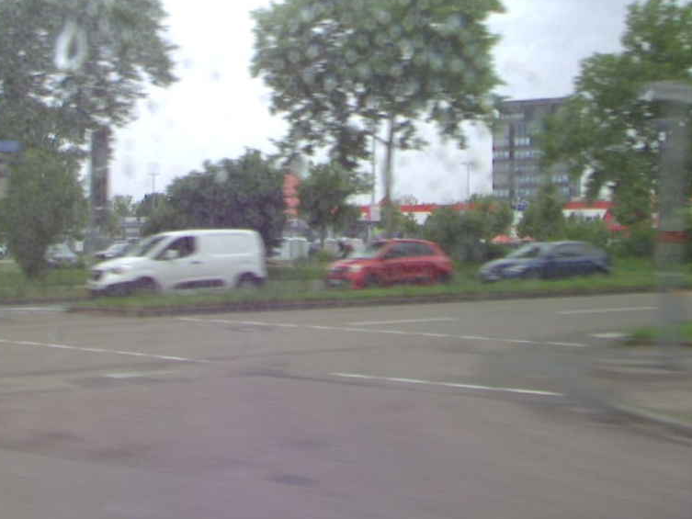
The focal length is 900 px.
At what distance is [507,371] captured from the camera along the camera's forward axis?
11874 mm

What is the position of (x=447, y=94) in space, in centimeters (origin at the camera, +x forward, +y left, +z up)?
(3202, -342, 554)

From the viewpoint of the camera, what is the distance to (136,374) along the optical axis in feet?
35.4

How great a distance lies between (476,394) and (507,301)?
13155 mm

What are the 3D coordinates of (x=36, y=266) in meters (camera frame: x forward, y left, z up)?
(34.10, 12.12, -0.29)

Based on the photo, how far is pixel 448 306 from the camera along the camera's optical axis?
21.4m

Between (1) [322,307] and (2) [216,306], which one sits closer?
(2) [216,306]

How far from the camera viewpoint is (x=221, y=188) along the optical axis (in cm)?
3706

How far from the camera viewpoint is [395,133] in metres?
33.5

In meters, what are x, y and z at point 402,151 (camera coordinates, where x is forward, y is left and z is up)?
(33.56, -1.96, 3.81)

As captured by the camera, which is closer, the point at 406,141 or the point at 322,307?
the point at 322,307

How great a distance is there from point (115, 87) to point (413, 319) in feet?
47.3

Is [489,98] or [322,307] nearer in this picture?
[322,307]

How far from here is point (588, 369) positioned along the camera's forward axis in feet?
39.4

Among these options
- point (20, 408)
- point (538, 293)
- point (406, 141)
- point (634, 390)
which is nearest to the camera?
point (20, 408)

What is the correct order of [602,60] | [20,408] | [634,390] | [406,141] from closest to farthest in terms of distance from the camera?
1. [20,408]
2. [634,390]
3. [406,141]
4. [602,60]

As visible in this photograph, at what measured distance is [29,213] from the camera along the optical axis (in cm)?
3405

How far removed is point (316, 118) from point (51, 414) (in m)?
25.8

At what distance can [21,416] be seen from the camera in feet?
26.1

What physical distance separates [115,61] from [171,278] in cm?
834

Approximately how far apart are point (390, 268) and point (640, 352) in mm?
11343

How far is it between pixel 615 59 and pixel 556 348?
1282 inches

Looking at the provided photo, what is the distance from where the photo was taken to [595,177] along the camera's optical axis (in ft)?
135
